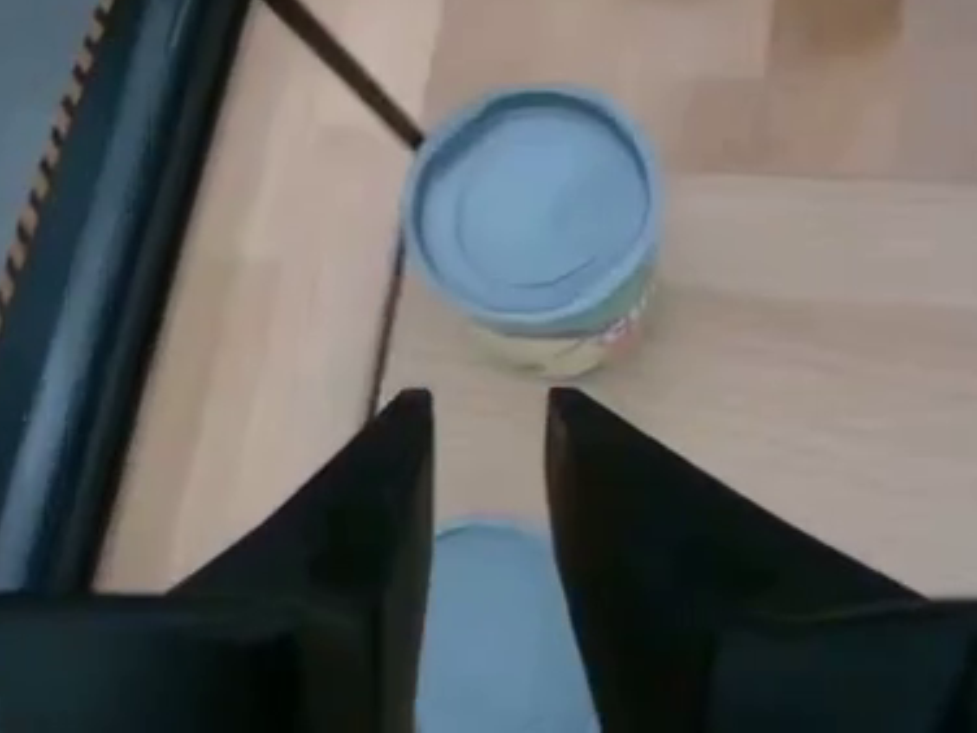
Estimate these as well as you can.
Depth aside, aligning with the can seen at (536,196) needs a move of 2.1 centimeters right and 0.2 centimeters up.
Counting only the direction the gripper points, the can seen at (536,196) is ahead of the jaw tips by 10.7 centimeters.
